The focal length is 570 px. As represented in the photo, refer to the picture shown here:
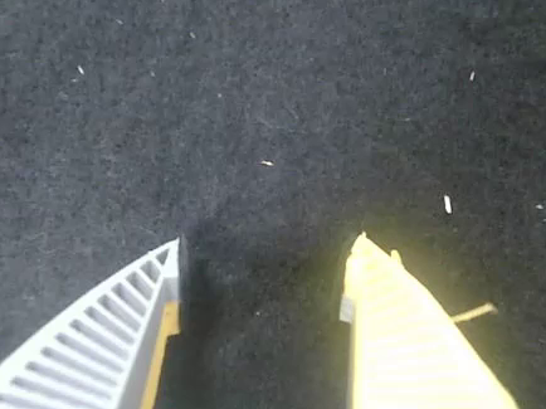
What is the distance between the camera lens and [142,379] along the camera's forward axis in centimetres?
9.2

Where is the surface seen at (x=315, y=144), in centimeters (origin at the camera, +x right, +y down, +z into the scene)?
(1.0, -1.4, 13.0)

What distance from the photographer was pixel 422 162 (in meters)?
0.133

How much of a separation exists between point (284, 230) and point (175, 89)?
40mm

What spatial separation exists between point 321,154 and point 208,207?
2.8 cm

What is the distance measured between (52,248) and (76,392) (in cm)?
4.8

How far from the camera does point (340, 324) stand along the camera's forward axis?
0.432 ft

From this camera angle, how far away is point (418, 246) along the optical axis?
13.4cm

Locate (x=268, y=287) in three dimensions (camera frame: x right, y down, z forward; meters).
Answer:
(-0.001, 0.019, 0.129)

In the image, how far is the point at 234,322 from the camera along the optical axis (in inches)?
5.06

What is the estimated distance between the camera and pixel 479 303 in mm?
136

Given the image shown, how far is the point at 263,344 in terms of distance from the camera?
0.425 feet

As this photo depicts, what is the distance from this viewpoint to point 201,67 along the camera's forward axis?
12.6cm

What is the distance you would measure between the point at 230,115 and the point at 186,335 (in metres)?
0.050

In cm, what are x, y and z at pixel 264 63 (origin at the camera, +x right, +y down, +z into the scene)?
(-0.2, -3.2, 12.8)

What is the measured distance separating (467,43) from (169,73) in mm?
69

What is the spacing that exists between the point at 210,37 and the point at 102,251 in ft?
0.174

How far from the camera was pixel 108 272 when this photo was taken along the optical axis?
124 mm
